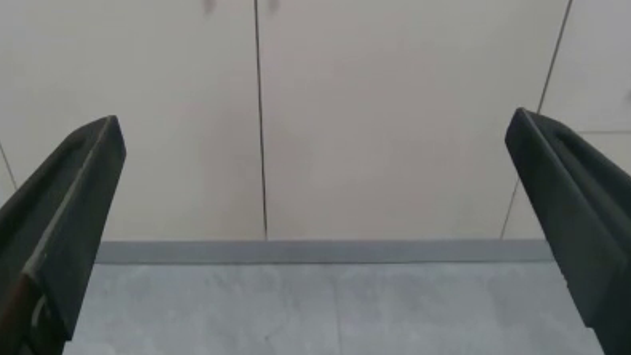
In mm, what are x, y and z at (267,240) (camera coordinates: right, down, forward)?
(-84, 108, 897)

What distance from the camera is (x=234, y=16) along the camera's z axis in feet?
2.13

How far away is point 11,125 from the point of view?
0.72m

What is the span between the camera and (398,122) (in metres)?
0.77

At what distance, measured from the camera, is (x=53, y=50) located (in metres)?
0.66

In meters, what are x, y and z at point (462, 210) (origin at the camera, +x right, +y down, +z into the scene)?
(0.243, 0.053, 0.885)

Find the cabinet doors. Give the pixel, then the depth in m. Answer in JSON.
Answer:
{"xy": [409, 51], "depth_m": 0.700}

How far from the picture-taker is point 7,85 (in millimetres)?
680

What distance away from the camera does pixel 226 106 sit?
0.73m

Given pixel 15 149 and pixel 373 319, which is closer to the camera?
pixel 15 149

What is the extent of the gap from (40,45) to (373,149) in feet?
1.61

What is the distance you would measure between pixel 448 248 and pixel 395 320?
181 mm

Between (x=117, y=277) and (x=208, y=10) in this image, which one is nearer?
(x=208, y=10)

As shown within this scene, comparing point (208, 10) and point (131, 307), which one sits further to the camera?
point (131, 307)

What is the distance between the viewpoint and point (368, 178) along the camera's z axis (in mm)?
829

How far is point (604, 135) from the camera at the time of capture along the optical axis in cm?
80.9

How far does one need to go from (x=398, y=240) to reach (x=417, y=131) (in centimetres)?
22.5

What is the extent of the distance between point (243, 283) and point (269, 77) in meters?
0.42
